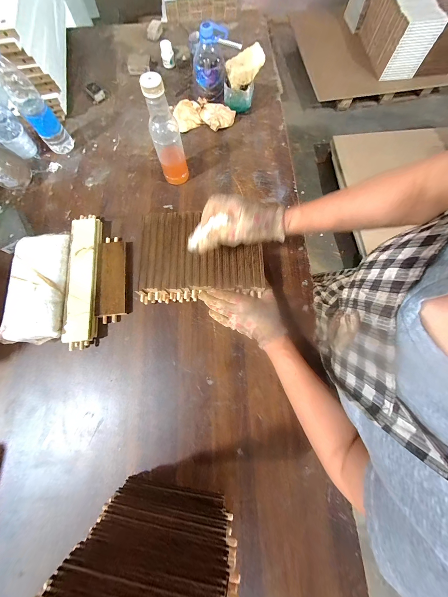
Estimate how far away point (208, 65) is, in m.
0.538
